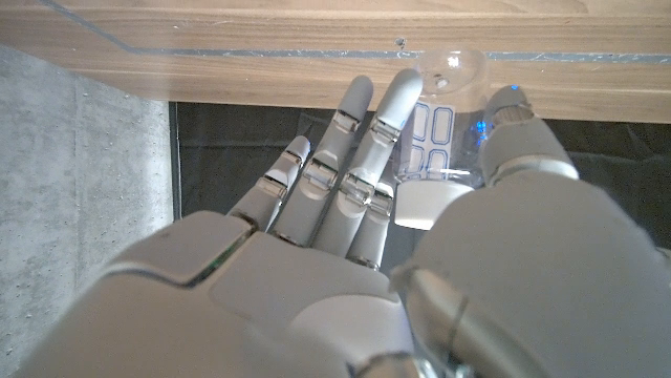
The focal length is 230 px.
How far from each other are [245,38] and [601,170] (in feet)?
2.600

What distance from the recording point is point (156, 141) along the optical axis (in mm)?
660

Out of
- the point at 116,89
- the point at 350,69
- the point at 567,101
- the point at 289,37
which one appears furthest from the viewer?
the point at 116,89

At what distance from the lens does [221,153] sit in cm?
66.3

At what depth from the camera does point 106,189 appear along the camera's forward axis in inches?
21.68

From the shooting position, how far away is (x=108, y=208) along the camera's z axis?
55.8 centimetres

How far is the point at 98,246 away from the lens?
21.33 inches

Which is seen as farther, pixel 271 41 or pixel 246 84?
pixel 246 84

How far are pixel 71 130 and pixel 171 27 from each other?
1.254 feet

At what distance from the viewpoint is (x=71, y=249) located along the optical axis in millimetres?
491

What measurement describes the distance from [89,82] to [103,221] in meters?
0.284

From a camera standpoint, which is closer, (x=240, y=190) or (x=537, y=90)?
(x=537, y=90)

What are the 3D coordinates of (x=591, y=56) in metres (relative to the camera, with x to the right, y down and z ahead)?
(0.325, -0.168, 0.301)

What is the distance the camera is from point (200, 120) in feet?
2.178

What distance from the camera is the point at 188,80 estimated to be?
0.475 meters

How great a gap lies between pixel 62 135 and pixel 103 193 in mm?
132

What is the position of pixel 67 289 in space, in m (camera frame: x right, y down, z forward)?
(-0.570, 0.178, 0.489)

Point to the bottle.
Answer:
(432, 138)
